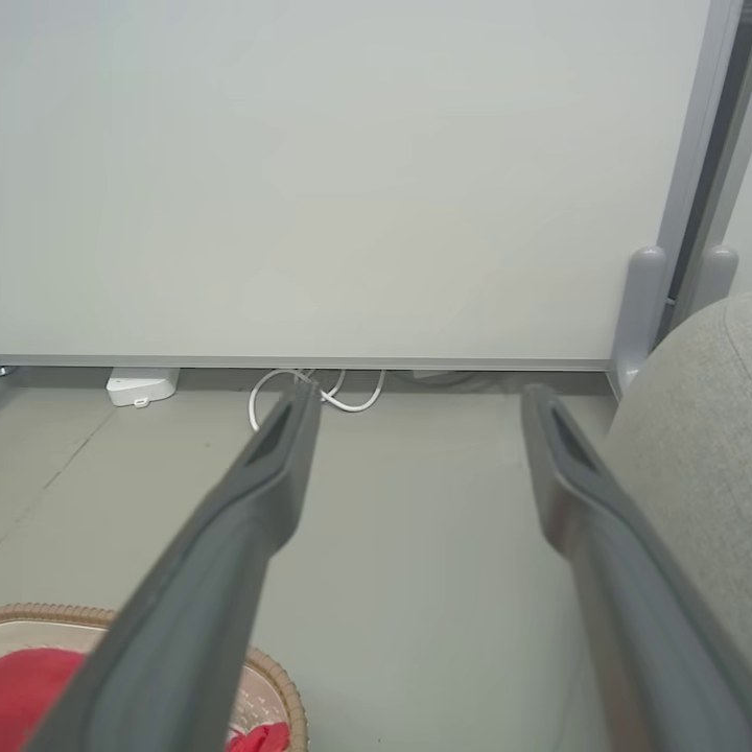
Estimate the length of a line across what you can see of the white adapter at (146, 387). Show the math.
Physical span: about 10.0 cm
Endpoints: (107, 387), (175, 387)
Span in pixels = 175 - 107 = 68 px
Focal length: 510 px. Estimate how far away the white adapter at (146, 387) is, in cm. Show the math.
Distance from the camera = focal length * physical span / span in pixels = 510 * 10.0 / 68 = 75.0 cm
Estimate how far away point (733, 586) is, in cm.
20.7
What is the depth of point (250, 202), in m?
0.59
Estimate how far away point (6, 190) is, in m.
0.60
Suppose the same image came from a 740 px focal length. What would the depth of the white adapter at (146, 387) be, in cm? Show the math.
Distance from the camera = focal length * physical span / span in pixels = 740 * 10.0 / 68 = 108.8 cm
